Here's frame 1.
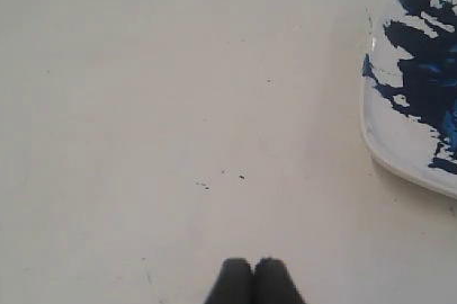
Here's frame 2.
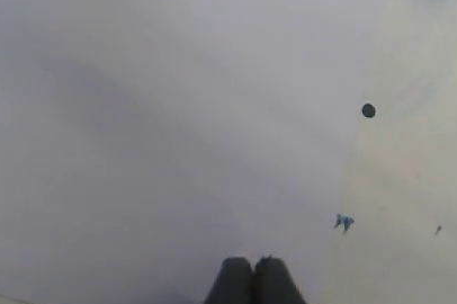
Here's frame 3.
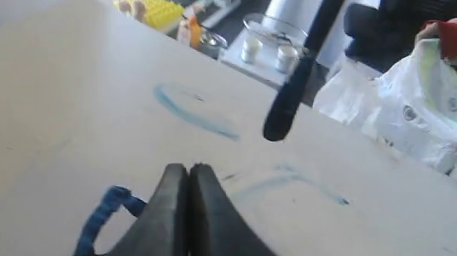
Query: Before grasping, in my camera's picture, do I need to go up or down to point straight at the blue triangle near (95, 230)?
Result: Down
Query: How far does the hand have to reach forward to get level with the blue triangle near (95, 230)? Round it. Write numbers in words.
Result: Twenty-seven centimetres
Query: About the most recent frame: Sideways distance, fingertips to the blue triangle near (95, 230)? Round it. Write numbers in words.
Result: Ten centimetres left
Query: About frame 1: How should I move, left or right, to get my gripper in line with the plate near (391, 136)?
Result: Right
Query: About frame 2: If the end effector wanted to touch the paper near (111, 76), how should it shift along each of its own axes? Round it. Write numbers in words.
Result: Three centimetres left, four centimetres up and three centimetres forward
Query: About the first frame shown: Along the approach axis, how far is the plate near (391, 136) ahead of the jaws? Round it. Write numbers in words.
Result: Twenty-two centimetres
